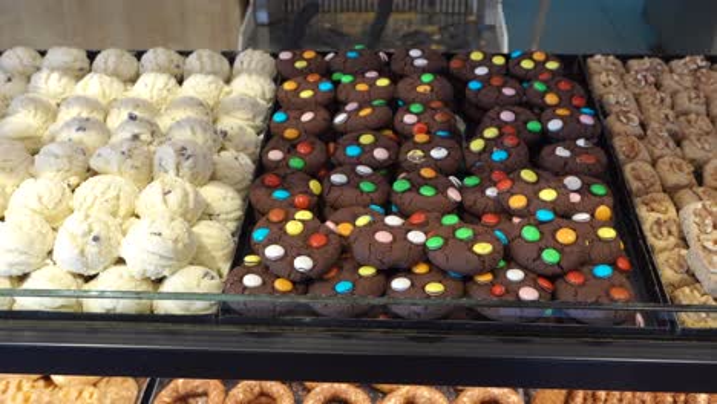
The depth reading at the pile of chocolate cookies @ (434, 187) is 0.950 m.
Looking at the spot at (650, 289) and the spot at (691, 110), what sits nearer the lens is the spot at (650, 289).
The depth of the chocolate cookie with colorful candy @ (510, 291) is 0.849 m.
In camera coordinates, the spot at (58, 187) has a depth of 0.946 m.
